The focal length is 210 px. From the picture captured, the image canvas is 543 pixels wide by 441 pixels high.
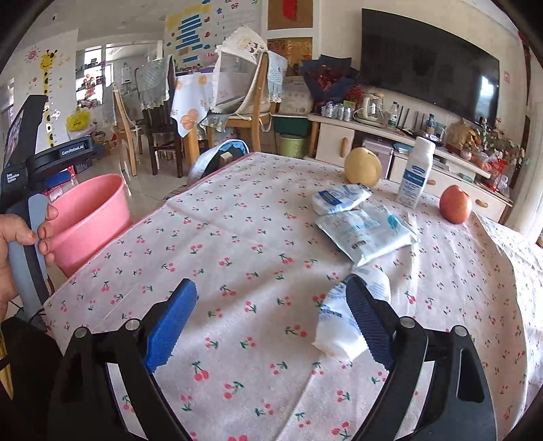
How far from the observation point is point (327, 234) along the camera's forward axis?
256 millimetres

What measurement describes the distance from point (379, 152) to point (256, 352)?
138.5cm

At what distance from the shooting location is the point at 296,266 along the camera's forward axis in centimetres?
22.4

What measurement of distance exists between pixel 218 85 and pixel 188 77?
0.698 feet

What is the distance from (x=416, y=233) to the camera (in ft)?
0.911

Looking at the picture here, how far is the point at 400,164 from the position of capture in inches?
45.90

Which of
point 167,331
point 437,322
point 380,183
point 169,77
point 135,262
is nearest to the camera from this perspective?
point 167,331

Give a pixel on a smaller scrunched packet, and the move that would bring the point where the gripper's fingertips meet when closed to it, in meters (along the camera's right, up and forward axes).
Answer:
[341, 198], offset (0.100, 0.074, 0.166)

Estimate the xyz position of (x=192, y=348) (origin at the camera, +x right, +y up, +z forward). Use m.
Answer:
(-0.067, -0.104, 0.143)

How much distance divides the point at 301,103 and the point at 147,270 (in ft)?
5.168

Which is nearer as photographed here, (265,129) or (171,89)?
(171,89)

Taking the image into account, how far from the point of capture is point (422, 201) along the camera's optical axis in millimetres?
362

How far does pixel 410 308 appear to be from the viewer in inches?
6.83

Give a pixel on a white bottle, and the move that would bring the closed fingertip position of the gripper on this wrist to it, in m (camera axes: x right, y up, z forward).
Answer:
(416, 173), offset (0.258, 0.129, 0.176)

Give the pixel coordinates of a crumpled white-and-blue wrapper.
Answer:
[339, 326]

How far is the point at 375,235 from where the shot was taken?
0.245 metres

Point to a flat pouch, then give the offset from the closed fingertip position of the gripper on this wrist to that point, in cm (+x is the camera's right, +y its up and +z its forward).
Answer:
(367, 234), offset (11.8, 2.4, 11.7)

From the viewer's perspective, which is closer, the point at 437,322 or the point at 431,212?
the point at 437,322

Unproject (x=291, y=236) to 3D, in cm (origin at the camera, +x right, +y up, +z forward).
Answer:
(2.3, -1.5, 26.6)

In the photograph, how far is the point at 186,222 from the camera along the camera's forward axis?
0.930 feet

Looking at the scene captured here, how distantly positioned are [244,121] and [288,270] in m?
1.342
